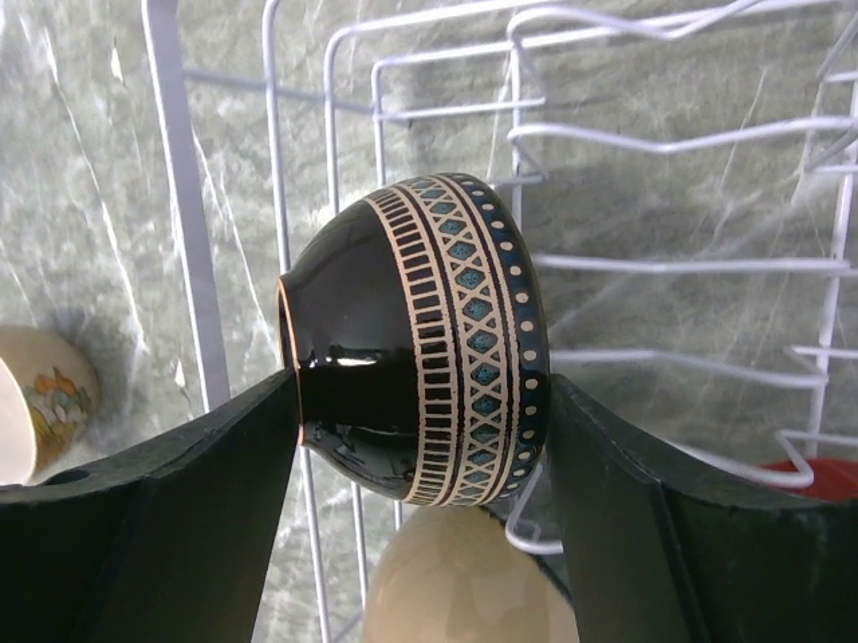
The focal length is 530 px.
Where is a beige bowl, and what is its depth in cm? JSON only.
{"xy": [48, 385], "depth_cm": 33.7}
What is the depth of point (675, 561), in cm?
6.5
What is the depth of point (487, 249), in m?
0.14
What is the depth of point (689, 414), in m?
0.22
